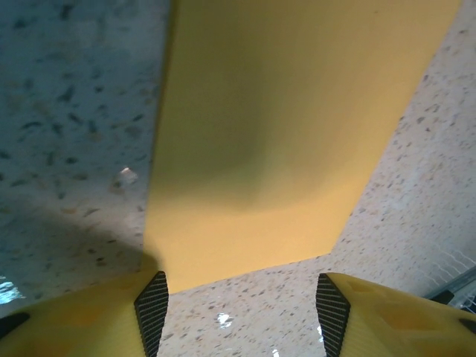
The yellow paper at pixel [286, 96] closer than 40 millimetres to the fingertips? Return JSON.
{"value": false}
